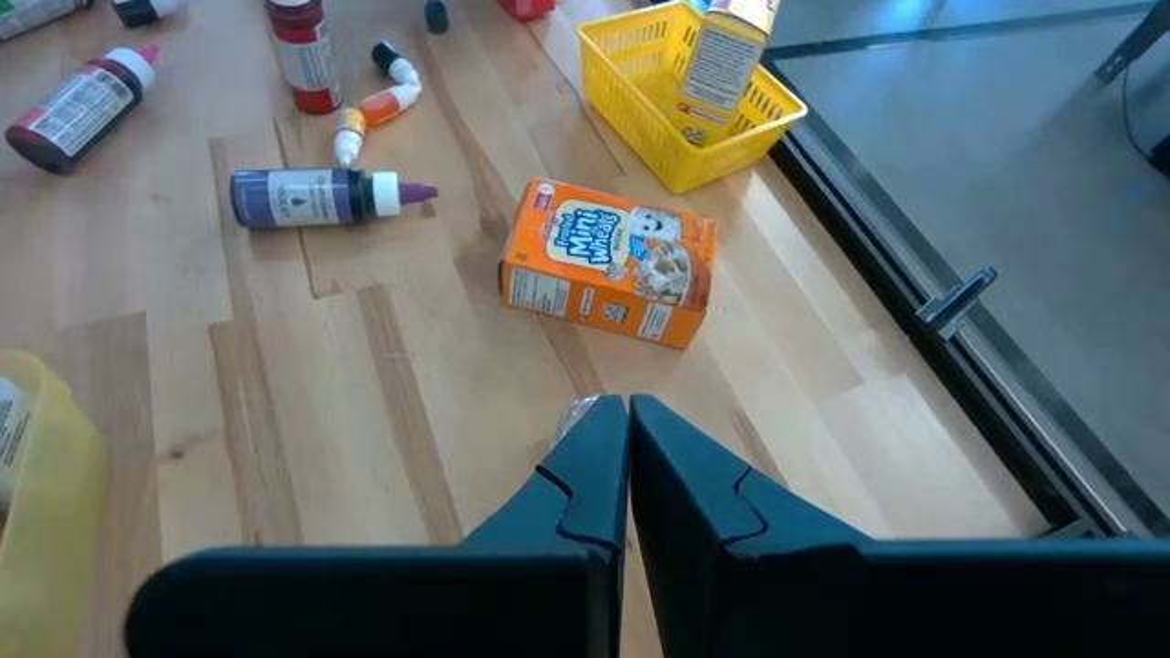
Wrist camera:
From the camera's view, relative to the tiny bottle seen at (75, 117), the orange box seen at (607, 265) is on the right.
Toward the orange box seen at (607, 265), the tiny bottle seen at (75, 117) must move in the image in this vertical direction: down.
